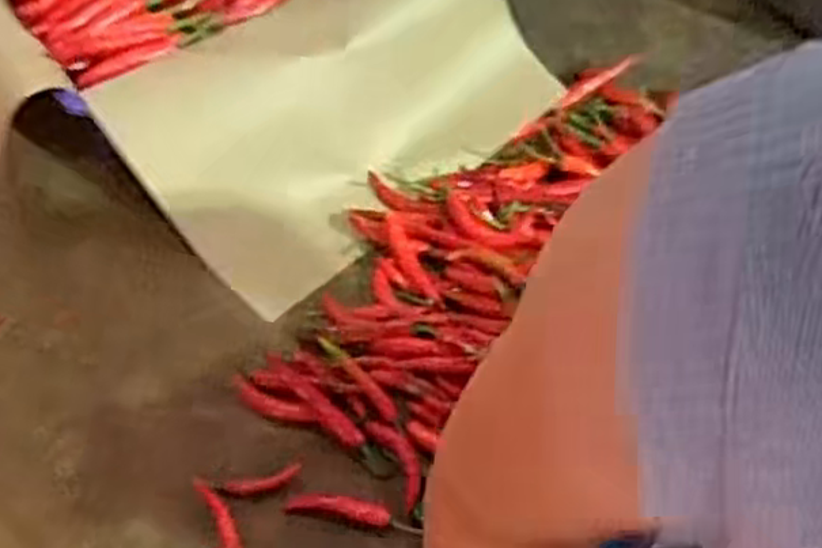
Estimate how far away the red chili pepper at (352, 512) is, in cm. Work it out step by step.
Endpoints: (285, 503), (422, 531)
Real size: about 12.4 cm
Size in the image = sqrt((422 - 285)^2 + (531 - 503)^2) = 140 px
Focal length: about 940 px
Distance from the camera = focal length * real size / size in the image = 940 * 12.4 / 140 = 83.3 cm
